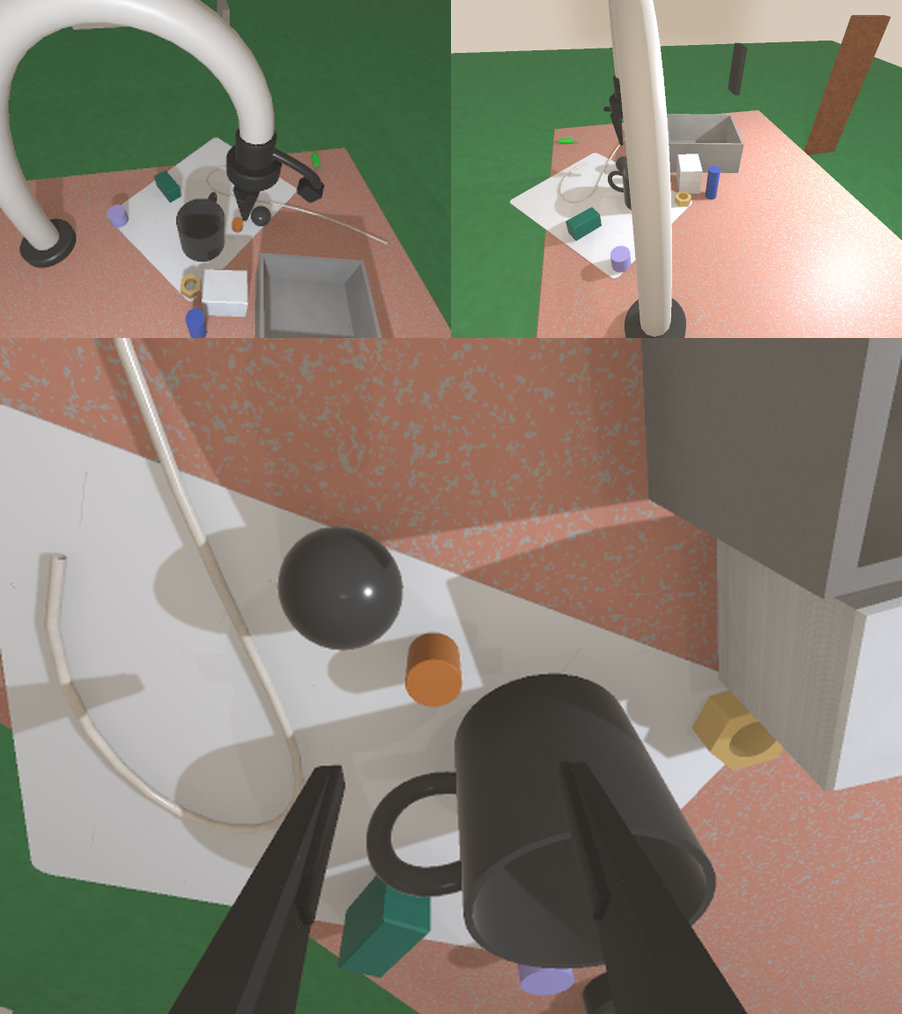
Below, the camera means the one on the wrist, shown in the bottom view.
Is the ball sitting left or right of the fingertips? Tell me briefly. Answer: Left, I think.
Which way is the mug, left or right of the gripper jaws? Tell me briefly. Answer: Right, as far as I can tell.
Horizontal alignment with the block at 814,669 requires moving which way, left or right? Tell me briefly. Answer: Right!
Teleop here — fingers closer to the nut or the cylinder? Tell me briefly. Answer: My pick is the cylinder.
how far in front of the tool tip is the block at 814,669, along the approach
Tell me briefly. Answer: About 35 mm along the axis.
